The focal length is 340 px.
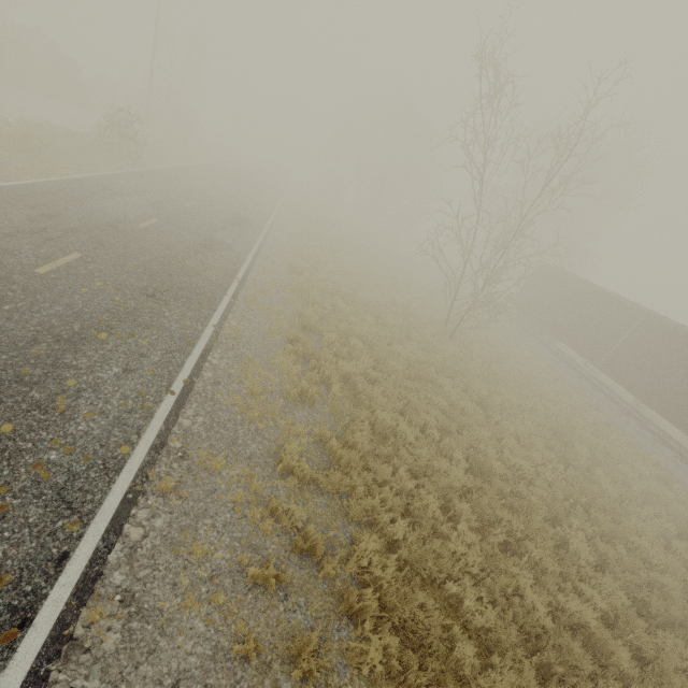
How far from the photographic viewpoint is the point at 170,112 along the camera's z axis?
1318 inches

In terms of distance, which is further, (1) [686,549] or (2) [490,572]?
(1) [686,549]

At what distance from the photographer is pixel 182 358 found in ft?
23.8

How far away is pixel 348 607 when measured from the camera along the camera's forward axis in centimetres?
458

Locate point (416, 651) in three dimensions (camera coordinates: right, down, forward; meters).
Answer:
(1.01, 4.29, 4.79)

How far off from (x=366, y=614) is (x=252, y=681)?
1543 mm

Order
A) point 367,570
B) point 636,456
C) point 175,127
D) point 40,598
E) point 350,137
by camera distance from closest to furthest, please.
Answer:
point 40,598
point 367,570
point 636,456
point 175,127
point 350,137

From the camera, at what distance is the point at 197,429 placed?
241 inches

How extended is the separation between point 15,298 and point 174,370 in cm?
315

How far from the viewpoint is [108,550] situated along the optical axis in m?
4.02

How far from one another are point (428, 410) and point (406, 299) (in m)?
10.6

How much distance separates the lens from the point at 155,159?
75.7 feet

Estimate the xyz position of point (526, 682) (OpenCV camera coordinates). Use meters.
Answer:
(2.52, 4.67, 4.75)

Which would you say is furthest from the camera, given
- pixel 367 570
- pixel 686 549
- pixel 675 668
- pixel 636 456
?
pixel 636 456

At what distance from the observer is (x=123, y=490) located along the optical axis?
457 centimetres

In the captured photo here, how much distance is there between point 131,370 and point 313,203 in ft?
106

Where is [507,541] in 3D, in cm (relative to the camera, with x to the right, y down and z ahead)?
(341, 410, 715)

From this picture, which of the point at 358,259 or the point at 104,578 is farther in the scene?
the point at 358,259

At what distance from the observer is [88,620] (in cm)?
344

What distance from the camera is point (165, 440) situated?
558cm

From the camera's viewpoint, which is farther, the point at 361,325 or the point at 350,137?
the point at 350,137
